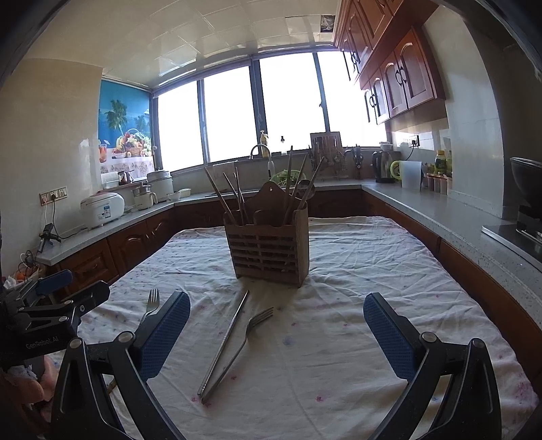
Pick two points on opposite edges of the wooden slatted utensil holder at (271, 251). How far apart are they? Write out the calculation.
Physical size ≈ 18.7 cm
Edges: (264, 184), (267, 279)
Apparent size = √((267 - 264)² + (279 - 184)²) = 95 px
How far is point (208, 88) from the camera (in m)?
1.888
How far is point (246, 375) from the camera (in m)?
0.196
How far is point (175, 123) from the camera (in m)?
2.045
